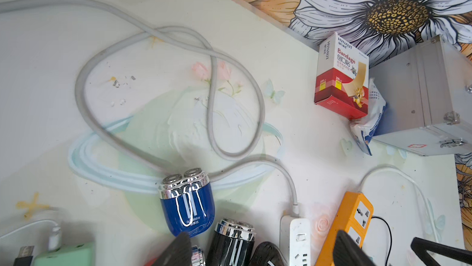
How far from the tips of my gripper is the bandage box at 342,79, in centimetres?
36 cm

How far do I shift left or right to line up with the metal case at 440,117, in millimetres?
right by 298 mm

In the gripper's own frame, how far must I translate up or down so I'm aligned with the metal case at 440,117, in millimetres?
down by 50 mm

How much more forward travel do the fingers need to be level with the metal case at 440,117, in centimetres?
25 cm

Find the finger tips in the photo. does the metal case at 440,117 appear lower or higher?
higher

